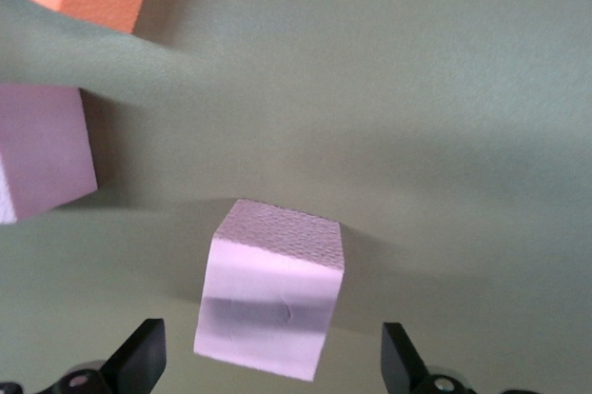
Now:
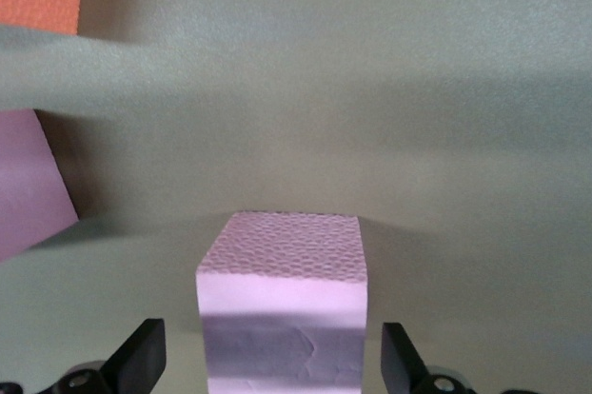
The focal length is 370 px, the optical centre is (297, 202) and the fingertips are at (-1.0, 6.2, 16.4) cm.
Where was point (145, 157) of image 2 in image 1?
[168, 144]
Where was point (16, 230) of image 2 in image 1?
[53, 190]
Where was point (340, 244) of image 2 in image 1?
[324, 240]
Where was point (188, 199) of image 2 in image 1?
[200, 184]
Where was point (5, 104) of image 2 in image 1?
[53, 79]
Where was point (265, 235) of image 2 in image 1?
[265, 221]
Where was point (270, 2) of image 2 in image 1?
[298, 39]
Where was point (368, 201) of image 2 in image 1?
[350, 211]
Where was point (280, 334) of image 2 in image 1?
[267, 299]
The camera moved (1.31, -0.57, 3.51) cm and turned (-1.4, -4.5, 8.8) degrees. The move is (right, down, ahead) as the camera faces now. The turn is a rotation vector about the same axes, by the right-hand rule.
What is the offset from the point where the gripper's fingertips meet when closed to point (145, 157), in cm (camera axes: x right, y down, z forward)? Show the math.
Match in image 1: (168, 144)
Lens distortion: small
Without the rotation = (168, 144) rotated by (1.4, 4.5, -8.8) degrees = (192, 154)
Disparity in x = 192 − 145 = 47 px
Pixels from centre = 192 − 297 = -105 px
Depth = (focal length × move right − pixels from centre × move ahead) ÷ disparity = (370 × 1.31 − (-105) × 3.51) ÷ 47 = (484.7 − (-368.55)) ÷ 47 = 853.25 ÷ 47 = 18.2 cm
Right of the camera = (x − centre x) × depth ÷ focal length = (145 − 297) × 18.2 ÷ 370 = -7.5 cm
Down from the camera = (y − centre y) × depth ÷ focal length = (157 − 202) × 18.2 ÷ 370 = -2.2 cm
From the fingertips = (right, down, depth) − fingertips = (-7.5, -2.2, 18.2) − (-1.0, 6.2, 16.4) = (-6.5, -8.4, 1.8) cm
Would the fingertips close on that exact spot? no
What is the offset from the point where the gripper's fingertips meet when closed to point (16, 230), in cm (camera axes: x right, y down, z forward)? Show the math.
Match in image 1: (53, 190)
Lens distortion: small
Without the rotation = (53, 190) rotated by (1.4, 4.5, -8.8) degrees = (93, 215)
Disparity in x = 93 − 16 = 77 px
Pixels from centre = 93 − 297 = -204 px
Depth = (focal length × move right − pixels from centre × move ahead) ÷ disparity = (370 × 1.31 − (-204) × 3.51) ÷ 77 = (484.7 − (-716.04)) ÷ 77 = 1200.74 ÷ 77 = 15.6 cm
Right of the camera ≈ -12.0 cm
Down from the camera ≈ 1.2 cm
From the fingertips = (right, down, depth) − fingertips = (-12.0, 1.2, 15.6) − (-1.0, 6.2, 16.4) = (-11.0, -5.0, -0.8) cm
Would the fingertips close on that exact spot? no
